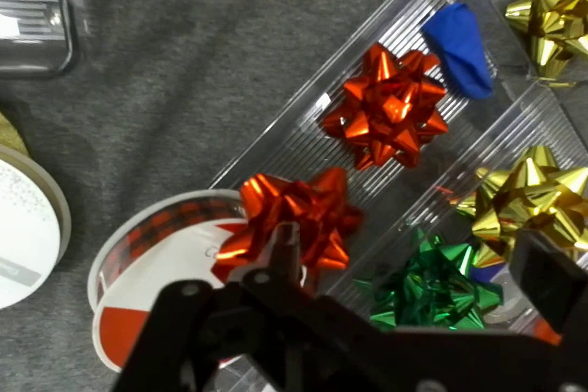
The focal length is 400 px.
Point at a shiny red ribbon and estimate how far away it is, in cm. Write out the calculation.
Location: (386, 121)
Edges: (355, 162), (433, 55)
Span in the image = sqrt((433 - 355)^2 + (162 - 55)^2) = 132 px
Actual span ≈ 6.9 cm
Distance from the camera = focal length * actual span / span in the image = 400 * 6.9 / 132 = 20.9 cm
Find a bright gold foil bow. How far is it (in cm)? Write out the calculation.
Location: (529, 196)
Edges: (472, 228), (583, 194)
Span in the image = sqrt((583 - 472)^2 + (228 - 194)^2) = 116 px
Actual span ≈ 5.6 cm
Distance from the camera = focal length * actual span / span in the image = 400 * 5.6 / 116 = 19.3 cm
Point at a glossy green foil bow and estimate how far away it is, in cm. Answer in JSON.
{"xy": [428, 295], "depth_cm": 20.2}
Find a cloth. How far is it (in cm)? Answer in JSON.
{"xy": [135, 127], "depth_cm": 20.3}
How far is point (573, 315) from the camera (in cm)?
9.3
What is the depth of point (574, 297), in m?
0.12
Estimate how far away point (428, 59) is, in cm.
20.9
